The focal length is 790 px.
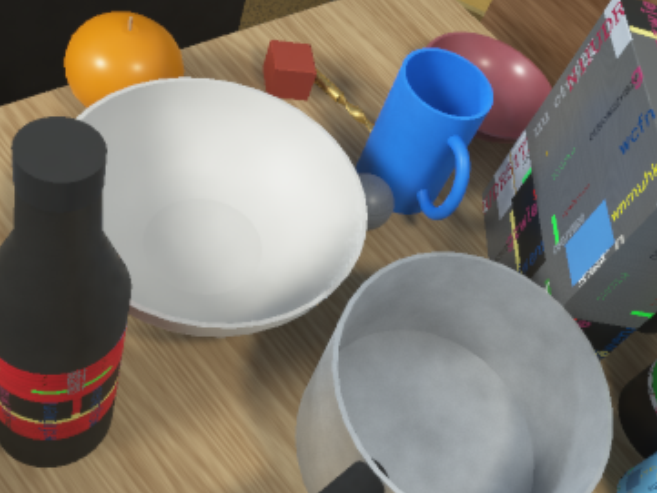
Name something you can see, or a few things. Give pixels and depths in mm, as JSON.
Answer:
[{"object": "mug", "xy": [426, 135], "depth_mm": 547}, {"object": "bottle", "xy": [55, 301], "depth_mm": 328}]

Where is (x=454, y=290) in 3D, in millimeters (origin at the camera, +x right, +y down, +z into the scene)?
(83, 28, 514)

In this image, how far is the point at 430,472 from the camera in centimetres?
49.9

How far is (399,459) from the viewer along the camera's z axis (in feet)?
1.64

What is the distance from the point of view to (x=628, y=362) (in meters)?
0.59

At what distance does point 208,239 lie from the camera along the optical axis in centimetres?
55.5

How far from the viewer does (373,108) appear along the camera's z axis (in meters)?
0.68

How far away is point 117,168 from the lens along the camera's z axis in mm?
546

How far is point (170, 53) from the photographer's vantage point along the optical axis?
22.10 inches

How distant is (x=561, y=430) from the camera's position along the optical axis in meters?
0.49
